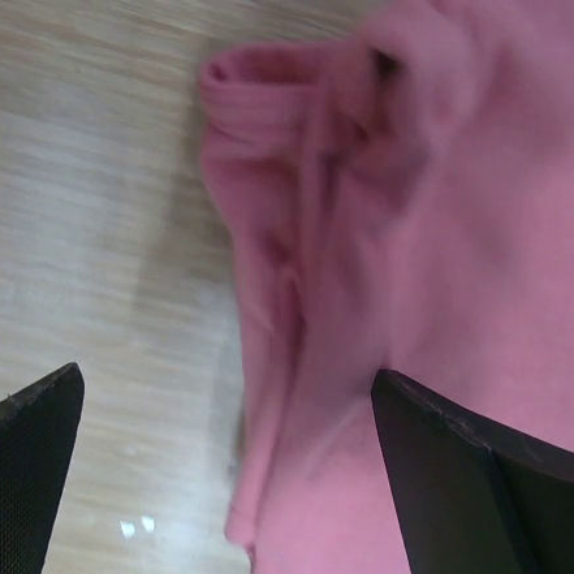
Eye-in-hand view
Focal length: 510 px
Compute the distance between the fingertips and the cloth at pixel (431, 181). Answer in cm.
approx. 7.8 centimetres
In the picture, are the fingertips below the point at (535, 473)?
no
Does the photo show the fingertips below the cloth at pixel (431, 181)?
yes
